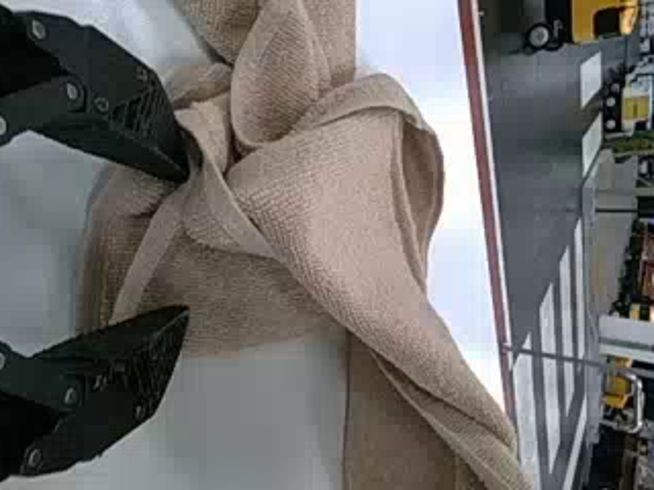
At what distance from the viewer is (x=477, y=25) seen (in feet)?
8.697

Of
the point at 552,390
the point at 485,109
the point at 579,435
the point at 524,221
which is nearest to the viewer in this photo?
the point at 485,109

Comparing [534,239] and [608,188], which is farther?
[608,188]

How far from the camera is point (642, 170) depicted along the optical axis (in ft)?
27.580

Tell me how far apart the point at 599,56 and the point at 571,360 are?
574.3 cm

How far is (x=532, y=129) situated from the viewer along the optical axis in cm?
376.4

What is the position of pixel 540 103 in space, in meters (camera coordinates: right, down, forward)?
(1.955, -1.301, 3.942)

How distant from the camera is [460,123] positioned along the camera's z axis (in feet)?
1.547

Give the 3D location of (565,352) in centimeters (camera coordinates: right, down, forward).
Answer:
(293.0, 132.0, 529.8)

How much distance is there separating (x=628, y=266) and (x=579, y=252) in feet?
19.711

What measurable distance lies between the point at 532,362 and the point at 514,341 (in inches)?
28.24

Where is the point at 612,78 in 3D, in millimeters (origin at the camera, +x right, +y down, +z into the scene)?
(5287, -3092, 7900)

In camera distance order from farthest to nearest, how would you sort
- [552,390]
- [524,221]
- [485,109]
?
1. [552,390]
2. [524,221]
3. [485,109]

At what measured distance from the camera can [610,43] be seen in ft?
24.581

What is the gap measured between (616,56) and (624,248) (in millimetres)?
4515

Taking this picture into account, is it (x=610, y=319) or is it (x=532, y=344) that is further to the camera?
(x=610, y=319)

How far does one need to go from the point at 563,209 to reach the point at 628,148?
3.296 metres

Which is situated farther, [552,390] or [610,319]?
[610,319]

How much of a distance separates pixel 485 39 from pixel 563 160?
2.685m

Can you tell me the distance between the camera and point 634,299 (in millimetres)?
8801

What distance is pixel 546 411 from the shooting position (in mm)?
4605

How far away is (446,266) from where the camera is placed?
1.522ft

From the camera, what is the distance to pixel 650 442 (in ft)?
25.011
